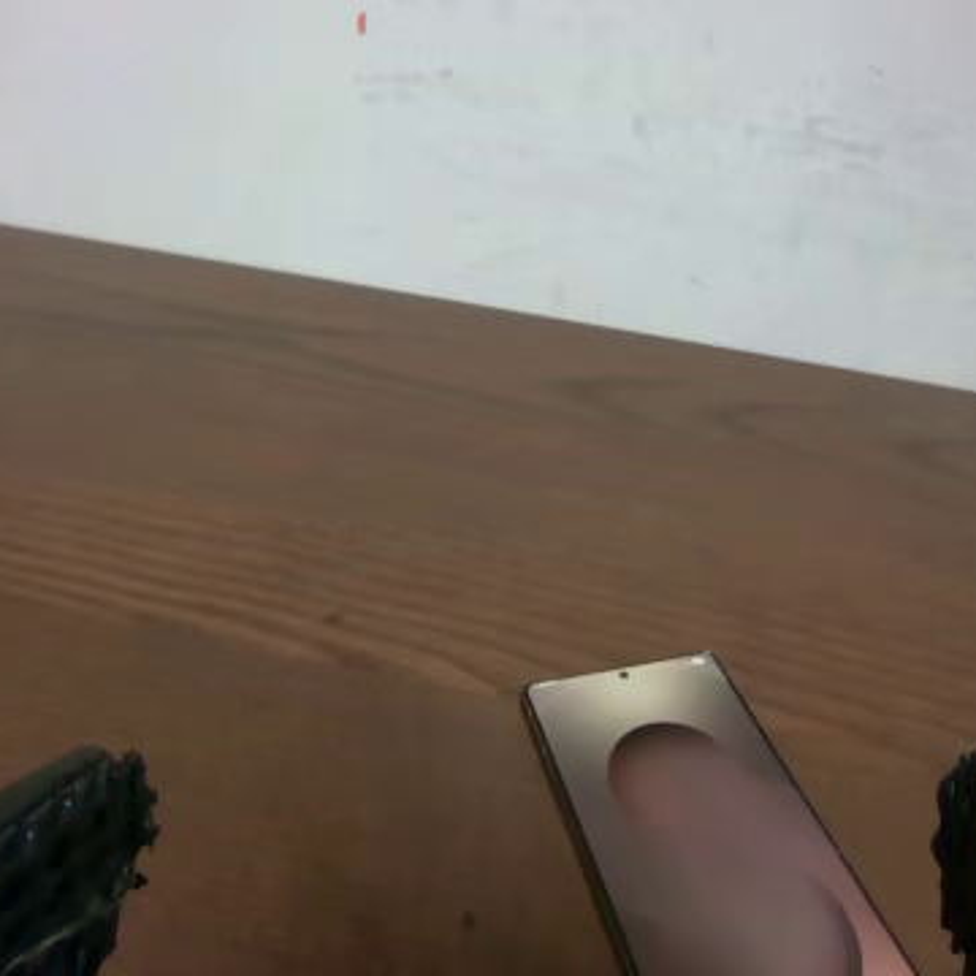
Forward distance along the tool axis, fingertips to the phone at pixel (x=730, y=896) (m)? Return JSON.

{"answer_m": 0.105}

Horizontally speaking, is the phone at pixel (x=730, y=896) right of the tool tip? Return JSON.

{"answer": true}

